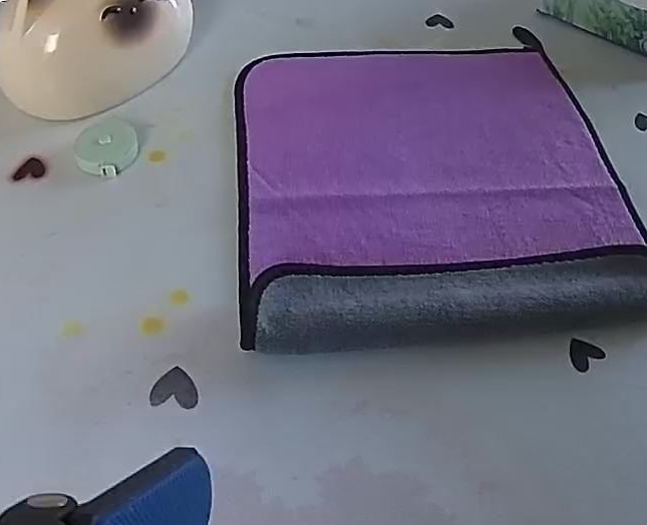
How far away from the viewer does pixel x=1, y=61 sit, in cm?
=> Depth: 55.0 cm.
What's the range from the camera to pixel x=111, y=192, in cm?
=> Looks like 53.0 cm.
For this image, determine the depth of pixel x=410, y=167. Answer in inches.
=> Maybe 21.8 in.
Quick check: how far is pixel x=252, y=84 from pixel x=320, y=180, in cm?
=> Close to 13.2 cm.
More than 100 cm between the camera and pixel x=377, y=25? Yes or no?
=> no
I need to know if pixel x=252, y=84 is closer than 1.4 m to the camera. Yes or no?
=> yes
